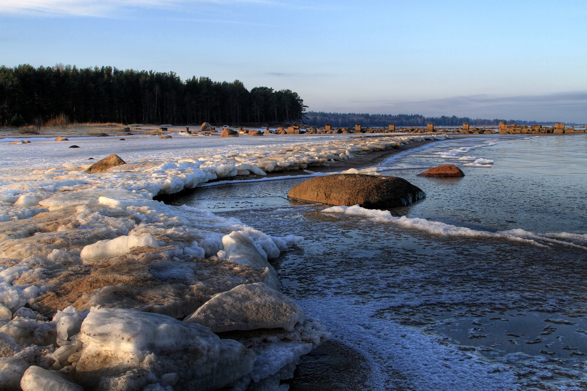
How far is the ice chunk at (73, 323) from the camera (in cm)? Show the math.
Endpoints: (76, 309), (58, 344)
Actual size: about 21.8 cm
Size in the image = sqrt((76 - 58)^2 + (344 - 309)^2) = 39 px
Focal length: about 430 px
Depth = focal length * actual size / size in the image = 430 * 21.8 / 39 = 240.4 cm
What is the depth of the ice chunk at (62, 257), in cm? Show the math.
Endpoints: (50, 253), (82, 263)
Actual size: about 27.6 cm
Size in the image = sqrt((82 - 50)^2 + (263 - 253)^2) = 34 px
Depth = focal length * actual size / size in the image = 430 * 27.6 / 34 = 349.1 cm
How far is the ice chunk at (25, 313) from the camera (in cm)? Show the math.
Endpoints: (15, 311), (38, 314)
Actual size: about 14.0 cm
Size in the image = sqrt((38 - 15)^2 + (314 - 311)^2) = 23 px
Depth = focal length * actual size / size in the image = 430 * 14.0 / 23 = 261.7 cm
